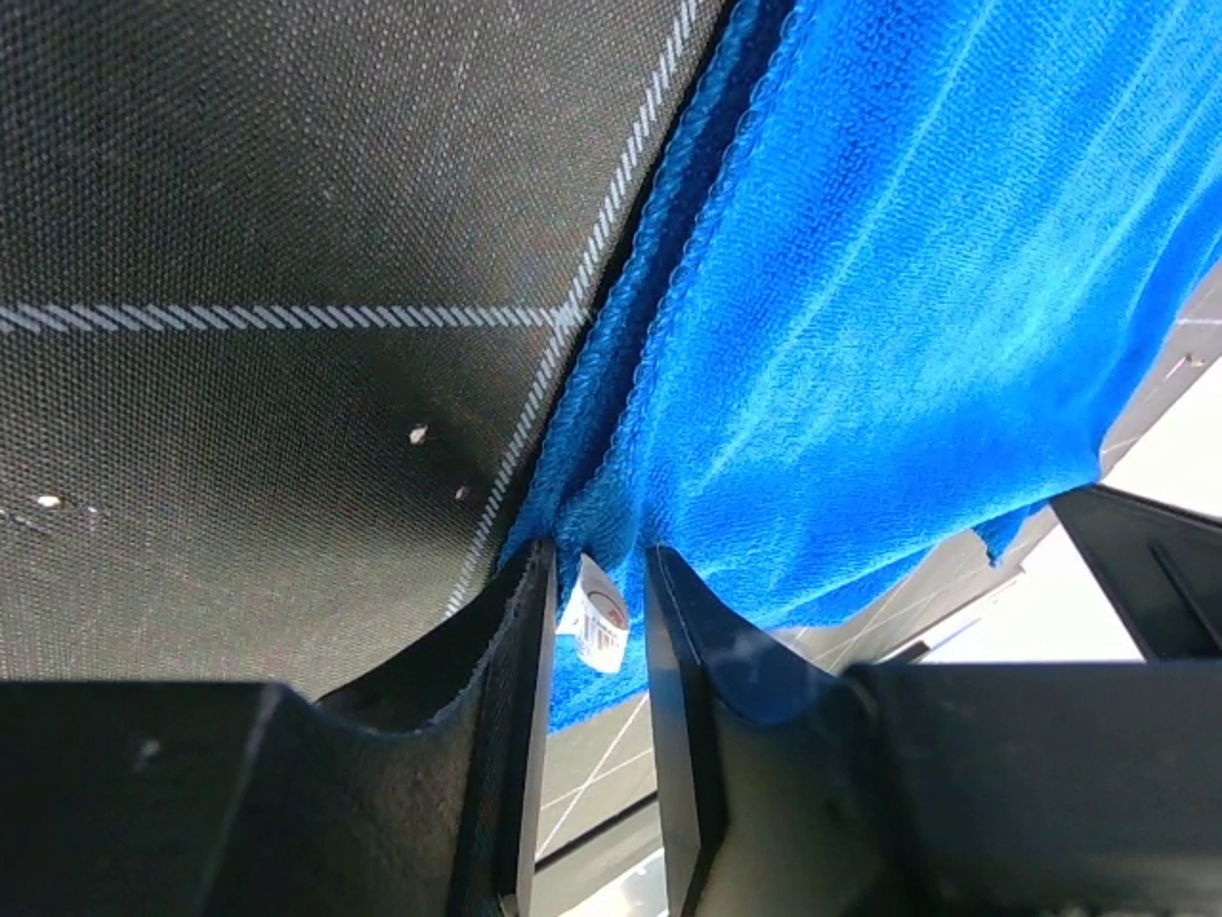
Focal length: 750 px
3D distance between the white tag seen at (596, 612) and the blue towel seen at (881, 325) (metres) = 0.088
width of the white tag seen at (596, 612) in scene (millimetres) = 13
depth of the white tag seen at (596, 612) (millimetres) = 148
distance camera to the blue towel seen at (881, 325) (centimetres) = 16.5
